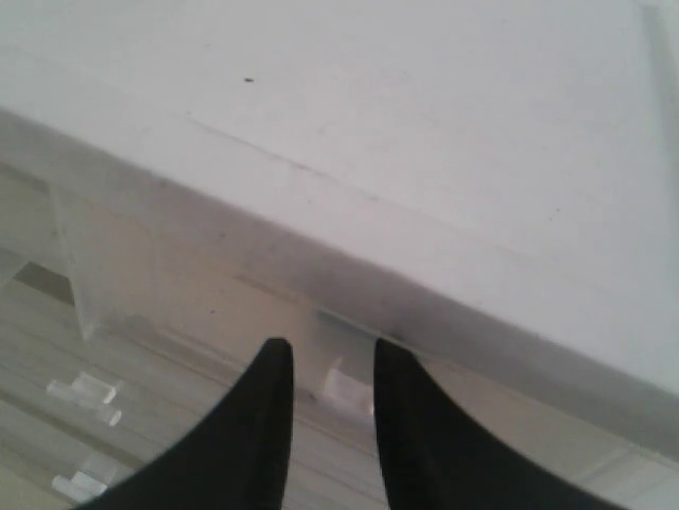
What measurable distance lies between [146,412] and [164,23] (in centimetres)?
13.1

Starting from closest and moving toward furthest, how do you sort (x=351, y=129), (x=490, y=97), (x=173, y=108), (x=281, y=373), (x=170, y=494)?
(x=170, y=494) → (x=281, y=373) → (x=173, y=108) → (x=351, y=129) → (x=490, y=97)

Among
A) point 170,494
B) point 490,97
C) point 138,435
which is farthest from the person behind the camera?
point 138,435

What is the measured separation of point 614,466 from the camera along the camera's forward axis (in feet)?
0.414

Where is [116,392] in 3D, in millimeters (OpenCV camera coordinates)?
(-79, 57, 190)

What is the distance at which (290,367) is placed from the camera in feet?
0.340

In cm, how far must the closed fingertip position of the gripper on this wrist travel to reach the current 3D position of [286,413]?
2.2

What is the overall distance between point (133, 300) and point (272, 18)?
0.322 feet

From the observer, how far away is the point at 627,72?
7.91 inches

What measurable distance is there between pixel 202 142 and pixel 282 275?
34mm

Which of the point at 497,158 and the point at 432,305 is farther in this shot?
the point at 497,158

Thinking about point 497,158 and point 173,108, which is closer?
point 173,108

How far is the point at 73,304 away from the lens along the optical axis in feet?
0.547

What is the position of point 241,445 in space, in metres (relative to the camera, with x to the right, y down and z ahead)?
(-0.013, 0.030, 0.074)

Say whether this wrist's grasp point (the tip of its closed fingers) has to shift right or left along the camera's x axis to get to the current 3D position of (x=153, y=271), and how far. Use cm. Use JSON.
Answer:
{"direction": "left", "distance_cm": 4.9}

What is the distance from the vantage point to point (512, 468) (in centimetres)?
6.8

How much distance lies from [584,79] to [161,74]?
0.144 metres

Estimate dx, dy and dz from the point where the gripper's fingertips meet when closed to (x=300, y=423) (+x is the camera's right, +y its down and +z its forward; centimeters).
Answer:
(-1.0, 2.4, 3.3)

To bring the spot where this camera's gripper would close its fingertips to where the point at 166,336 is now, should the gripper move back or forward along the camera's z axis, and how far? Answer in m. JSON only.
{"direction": "forward", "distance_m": 0.042}

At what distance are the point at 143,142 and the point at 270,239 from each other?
0.034 m

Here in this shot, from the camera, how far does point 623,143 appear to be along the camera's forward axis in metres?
0.163

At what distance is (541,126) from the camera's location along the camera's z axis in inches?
6.31

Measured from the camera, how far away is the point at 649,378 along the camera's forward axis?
3.76 inches

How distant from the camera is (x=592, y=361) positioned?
0.316 ft

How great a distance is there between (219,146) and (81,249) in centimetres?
5.5

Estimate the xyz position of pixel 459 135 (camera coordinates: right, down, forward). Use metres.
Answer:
(0.035, -0.028, 0.148)

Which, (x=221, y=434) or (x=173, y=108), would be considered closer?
(x=221, y=434)
